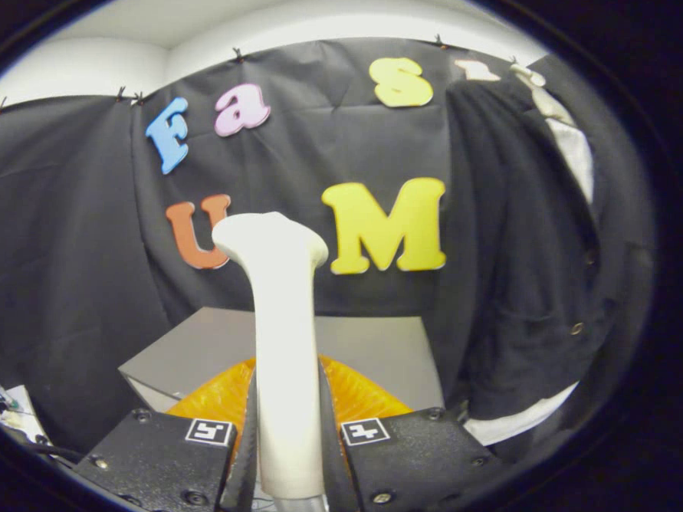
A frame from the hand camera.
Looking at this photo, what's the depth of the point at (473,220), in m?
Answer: 0.276
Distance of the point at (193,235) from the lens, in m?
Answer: 0.810
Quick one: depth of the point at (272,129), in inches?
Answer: 26.1
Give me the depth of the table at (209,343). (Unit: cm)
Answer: 39.6
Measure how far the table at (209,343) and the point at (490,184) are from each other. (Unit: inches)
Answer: 21.5
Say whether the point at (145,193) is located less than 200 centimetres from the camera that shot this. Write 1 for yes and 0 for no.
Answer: 1
